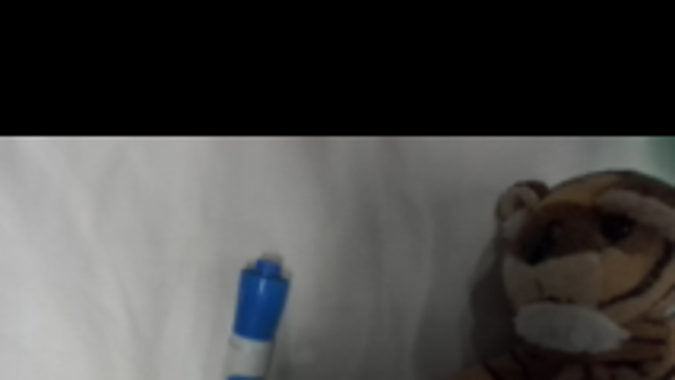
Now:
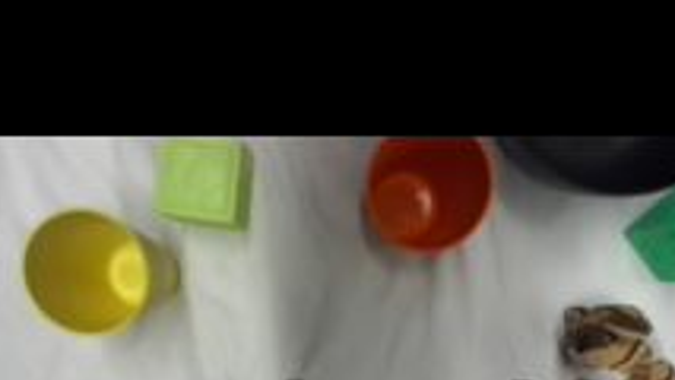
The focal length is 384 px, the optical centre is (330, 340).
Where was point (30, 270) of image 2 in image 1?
out of view
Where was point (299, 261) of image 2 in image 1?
out of view
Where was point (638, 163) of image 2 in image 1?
out of view
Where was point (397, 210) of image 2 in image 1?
out of view
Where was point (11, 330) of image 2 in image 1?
out of view
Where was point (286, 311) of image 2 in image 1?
out of view
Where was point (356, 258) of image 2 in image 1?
out of view
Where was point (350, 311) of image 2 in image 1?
out of view
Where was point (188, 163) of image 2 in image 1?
out of view
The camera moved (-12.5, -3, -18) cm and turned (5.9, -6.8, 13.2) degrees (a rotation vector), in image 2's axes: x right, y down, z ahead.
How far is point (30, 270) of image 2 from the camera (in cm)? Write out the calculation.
Same point in image 1: out of view, so can't triangulate
Depth ≈ 24.6 cm
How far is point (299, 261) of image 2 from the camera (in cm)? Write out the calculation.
Same point in image 1: out of view, so can't triangulate
Depth ≈ 32.0 cm
